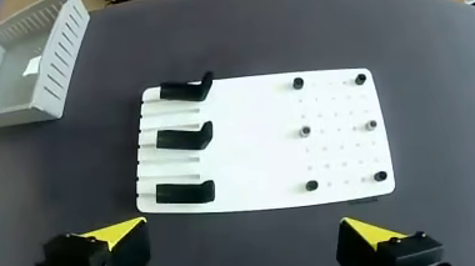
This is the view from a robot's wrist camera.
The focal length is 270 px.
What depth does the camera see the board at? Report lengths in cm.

30.0 cm

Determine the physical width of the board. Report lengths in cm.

15.7 cm

